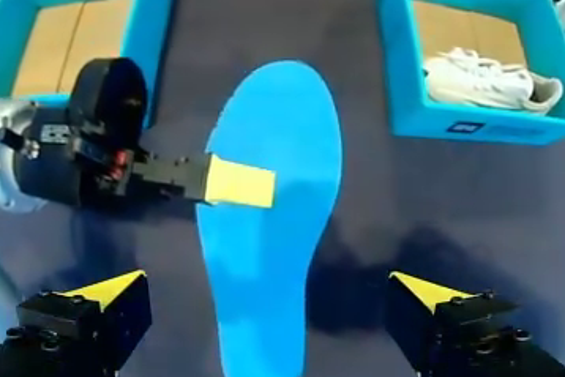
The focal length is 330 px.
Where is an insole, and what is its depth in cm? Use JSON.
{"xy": [275, 125], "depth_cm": 21.8}
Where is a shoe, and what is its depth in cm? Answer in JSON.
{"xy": [458, 76], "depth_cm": 46.7}
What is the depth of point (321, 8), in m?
0.58
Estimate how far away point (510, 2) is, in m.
0.51
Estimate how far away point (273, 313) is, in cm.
20.0
